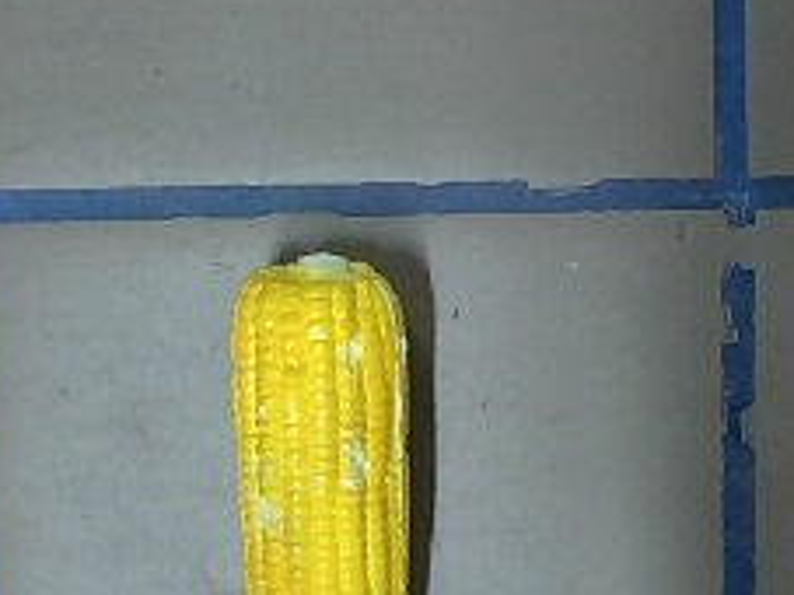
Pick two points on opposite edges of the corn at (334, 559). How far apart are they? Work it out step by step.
Real size ≈ 4.6 cm
Edges: (246, 562), (407, 558)
Size in the image = sqrt((407 - 246)^2 + (562 - 558)^2) = 161 px
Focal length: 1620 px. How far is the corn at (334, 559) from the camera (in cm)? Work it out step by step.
Distance = focal length * real size / size in the image = 1620 * 4.6 / 161 = 46.3 cm
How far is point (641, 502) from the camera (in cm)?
50.1
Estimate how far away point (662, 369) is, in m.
0.495
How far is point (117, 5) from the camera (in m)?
0.482
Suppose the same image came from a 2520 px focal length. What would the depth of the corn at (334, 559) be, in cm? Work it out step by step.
Distance = focal length * real size / size in the image = 2520 * 4.6 / 161 = 72.0 cm
